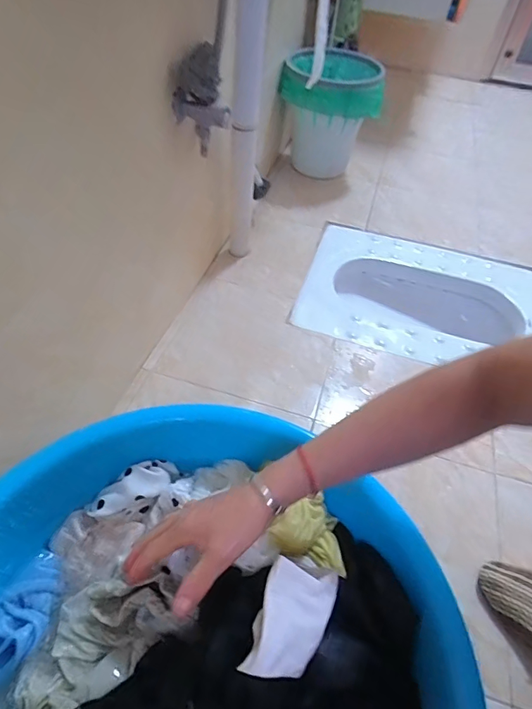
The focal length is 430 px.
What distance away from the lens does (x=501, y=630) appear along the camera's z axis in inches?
20.90

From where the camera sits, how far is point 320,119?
1080mm

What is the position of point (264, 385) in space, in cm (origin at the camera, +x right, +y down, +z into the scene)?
(-0.3, 5.5, 75.9)

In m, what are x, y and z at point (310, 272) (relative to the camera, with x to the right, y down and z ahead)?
(0.106, -0.197, 1.033)

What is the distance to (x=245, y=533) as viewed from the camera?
0.37 meters

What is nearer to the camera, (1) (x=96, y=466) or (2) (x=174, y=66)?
(1) (x=96, y=466)

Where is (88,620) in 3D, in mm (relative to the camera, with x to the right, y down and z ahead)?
(-174, 261, 422)

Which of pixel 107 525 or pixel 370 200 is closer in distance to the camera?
pixel 107 525

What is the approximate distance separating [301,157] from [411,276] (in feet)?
1.56

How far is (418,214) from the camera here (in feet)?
4.19

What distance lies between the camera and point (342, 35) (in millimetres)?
1156

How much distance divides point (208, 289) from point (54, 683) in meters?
0.69

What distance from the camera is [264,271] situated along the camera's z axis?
976 mm

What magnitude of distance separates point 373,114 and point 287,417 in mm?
810

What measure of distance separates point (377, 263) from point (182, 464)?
2.423 ft

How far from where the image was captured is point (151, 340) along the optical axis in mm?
739

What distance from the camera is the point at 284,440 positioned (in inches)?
19.82

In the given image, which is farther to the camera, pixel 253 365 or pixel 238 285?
pixel 238 285

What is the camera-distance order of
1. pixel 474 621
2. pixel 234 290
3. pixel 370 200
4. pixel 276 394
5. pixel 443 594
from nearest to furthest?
pixel 443 594, pixel 474 621, pixel 276 394, pixel 234 290, pixel 370 200

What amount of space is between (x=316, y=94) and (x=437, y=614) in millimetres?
1060

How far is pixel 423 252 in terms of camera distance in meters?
1.06

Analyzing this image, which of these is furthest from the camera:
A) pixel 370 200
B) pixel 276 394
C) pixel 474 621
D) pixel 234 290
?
pixel 370 200

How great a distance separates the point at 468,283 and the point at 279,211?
0.50m
